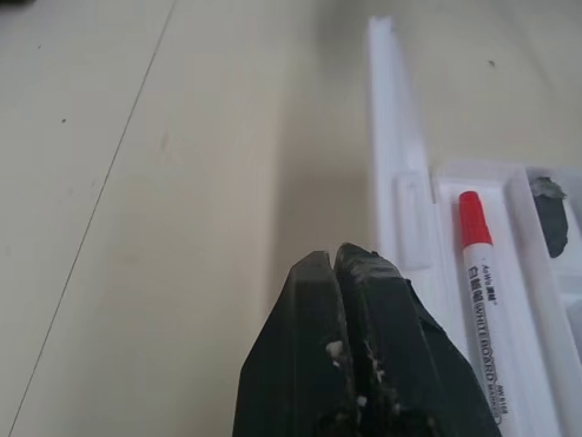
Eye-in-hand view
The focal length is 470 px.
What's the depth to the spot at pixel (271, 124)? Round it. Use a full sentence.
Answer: The depth of the spot at pixel (271, 124) is 0.26 m.
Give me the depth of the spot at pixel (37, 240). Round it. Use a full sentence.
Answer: The spot at pixel (37, 240) is at a depth of 0.21 m.
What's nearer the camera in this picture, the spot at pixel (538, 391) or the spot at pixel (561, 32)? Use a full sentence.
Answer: Weighing the spot at pixel (538, 391) against the spot at pixel (561, 32) for camera distance, the nearer is the spot at pixel (538, 391).
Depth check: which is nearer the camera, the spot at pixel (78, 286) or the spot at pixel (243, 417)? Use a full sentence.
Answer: From the camera's viewpoint, the closer of the spot at pixel (78, 286) and the spot at pixel (243, 417) is the spot at pixel (243, 417).
